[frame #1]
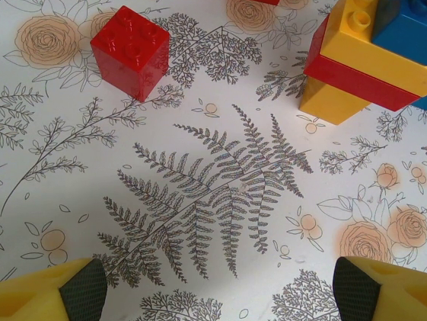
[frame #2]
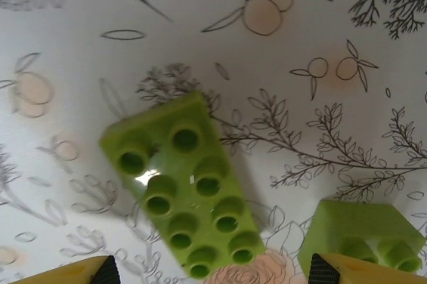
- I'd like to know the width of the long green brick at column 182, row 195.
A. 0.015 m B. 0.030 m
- B
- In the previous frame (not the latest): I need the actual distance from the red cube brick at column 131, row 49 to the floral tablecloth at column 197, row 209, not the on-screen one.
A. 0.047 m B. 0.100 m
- B
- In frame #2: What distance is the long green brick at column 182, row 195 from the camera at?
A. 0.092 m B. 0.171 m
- A
